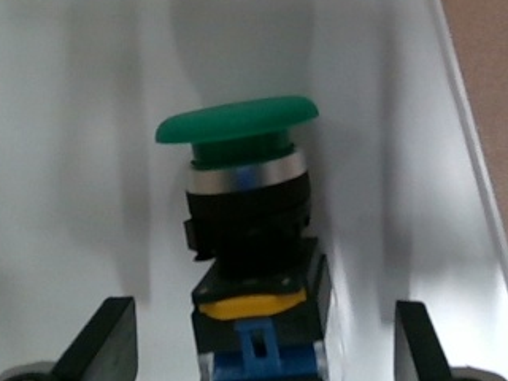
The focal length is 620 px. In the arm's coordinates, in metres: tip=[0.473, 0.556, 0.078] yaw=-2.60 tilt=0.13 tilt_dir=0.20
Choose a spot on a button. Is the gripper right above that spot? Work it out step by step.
Button: pixel (246, 254)
Spot straight below the gripper: (269, 329)
Offset right in the image ~ -0.001 m
Offset up in the image ~ 0.027 m
Image right, in the arm's axes = (cos(yaw), sin(yaw)) = (cos(-2.60), sin(-2.60)) = (-0.857, -0.516)
Image up, in the arm's axes = (-sin(yaw), cos(yaw)) = (0.516, -0.857)
Move = offset right * image right + offset up * image up = -0.001 * (-0.857, -0.516) + 0.027 * (0.516, -0.857) = (0.015, -0.023) m
Goal = tip + move = (0.473, 0.556) + (0.015, -0.023) = (0.488, 0.533) m
Length of the move = sqrt(0.015**2 + (-0.023)**2) = 0.027 m
Lined up (within 0.02 m)? 0.027 >= 0.02, so no
